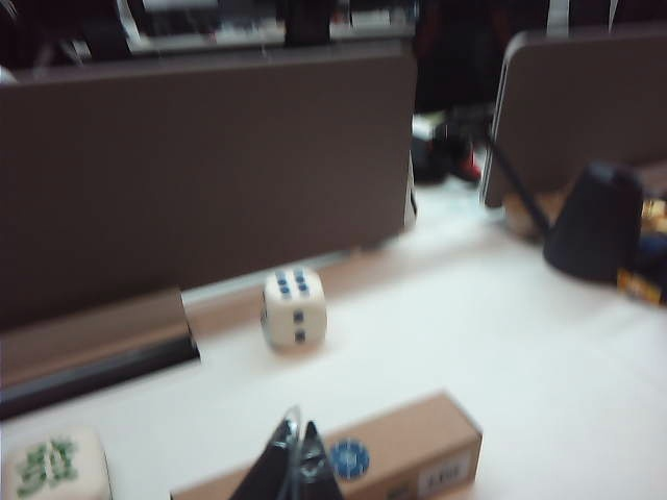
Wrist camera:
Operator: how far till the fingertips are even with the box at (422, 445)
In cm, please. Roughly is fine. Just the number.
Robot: 25
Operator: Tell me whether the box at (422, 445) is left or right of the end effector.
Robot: right
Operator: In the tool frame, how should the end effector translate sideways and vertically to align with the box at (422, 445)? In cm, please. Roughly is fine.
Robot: right: 8, down: 31
